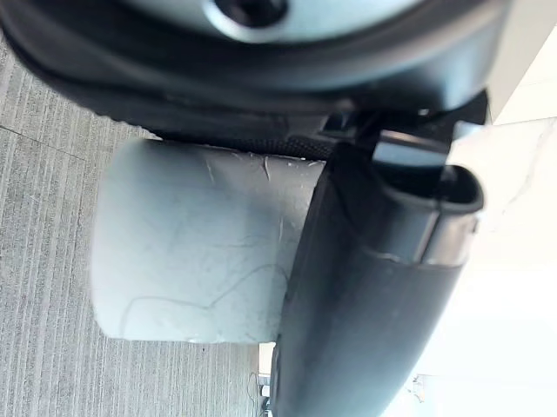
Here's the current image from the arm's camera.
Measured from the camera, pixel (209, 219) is 3.6 inches away.
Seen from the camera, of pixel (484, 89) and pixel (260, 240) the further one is pixel (260, 240).
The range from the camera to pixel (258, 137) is 2.6 inches.
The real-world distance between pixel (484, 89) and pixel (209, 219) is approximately 3.2 inches.
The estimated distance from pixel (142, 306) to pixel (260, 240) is 1.9 inches.
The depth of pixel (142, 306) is 3.7 inches.
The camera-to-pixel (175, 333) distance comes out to 3.8 inches.
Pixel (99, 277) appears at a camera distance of 3.5 inches.
